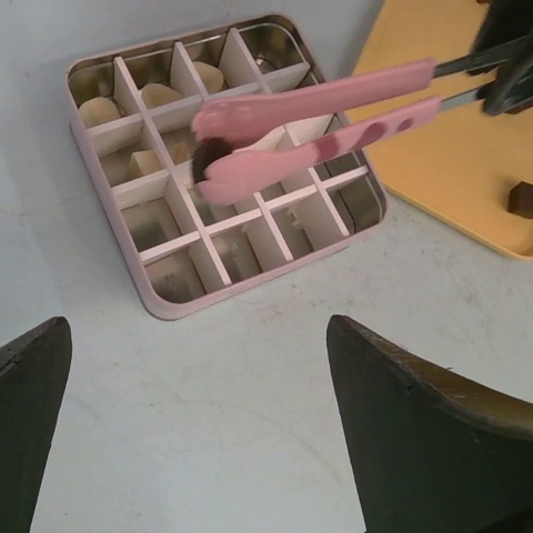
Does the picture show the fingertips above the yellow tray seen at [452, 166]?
no
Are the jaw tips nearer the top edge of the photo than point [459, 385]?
yes
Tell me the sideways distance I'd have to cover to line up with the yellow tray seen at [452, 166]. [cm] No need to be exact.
right: 22 cm
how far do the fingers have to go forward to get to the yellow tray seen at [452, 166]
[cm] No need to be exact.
26 cm
